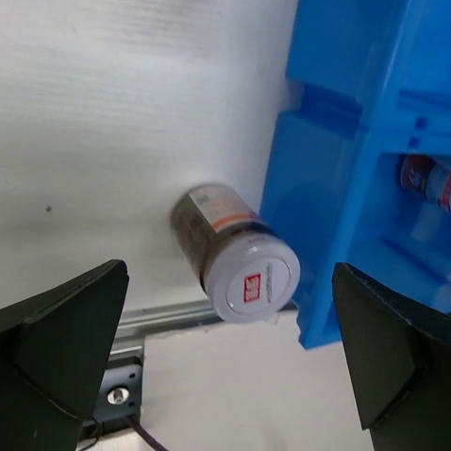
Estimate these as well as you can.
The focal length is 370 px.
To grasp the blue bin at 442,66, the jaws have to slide right.
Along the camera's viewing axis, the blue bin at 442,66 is 32.5 centimetres out.
